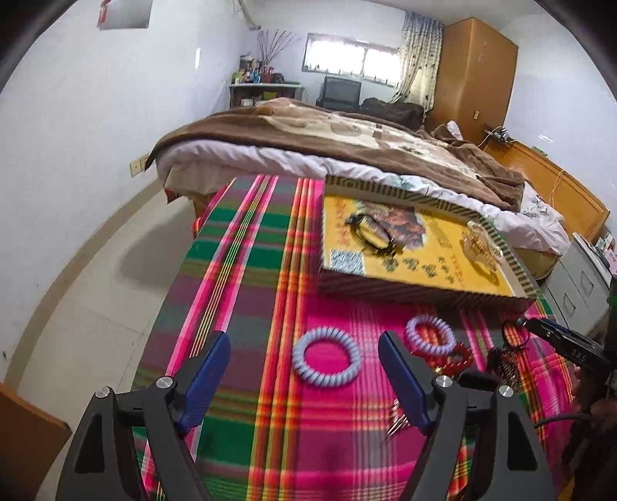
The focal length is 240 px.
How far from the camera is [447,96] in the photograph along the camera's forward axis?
1.584 meters

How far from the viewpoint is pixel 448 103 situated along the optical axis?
1582 millimetres

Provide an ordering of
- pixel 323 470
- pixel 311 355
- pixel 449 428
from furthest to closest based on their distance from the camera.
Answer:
1. pixel 311 355
2. pixel 323 470
3. pixel 449 428

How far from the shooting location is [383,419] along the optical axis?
14.7cm

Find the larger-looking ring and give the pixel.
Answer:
(326, 362)

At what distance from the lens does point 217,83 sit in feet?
5.301

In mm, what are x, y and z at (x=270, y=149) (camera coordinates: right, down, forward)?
(-106, -366, 650)

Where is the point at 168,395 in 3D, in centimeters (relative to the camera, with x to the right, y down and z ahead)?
(-4.8, 4.4, 6.4)

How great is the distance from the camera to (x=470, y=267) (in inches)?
11.44

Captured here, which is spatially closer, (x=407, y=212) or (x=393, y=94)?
(x=407, y=212)

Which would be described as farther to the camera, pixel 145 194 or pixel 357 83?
pixel 357 83

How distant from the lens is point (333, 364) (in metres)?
0.179

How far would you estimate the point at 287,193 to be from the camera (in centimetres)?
37.6

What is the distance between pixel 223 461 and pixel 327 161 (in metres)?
0.719

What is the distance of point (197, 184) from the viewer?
661mm

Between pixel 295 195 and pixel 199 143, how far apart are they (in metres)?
0.470

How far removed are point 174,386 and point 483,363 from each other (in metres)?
0.268

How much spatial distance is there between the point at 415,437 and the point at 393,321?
114 mm
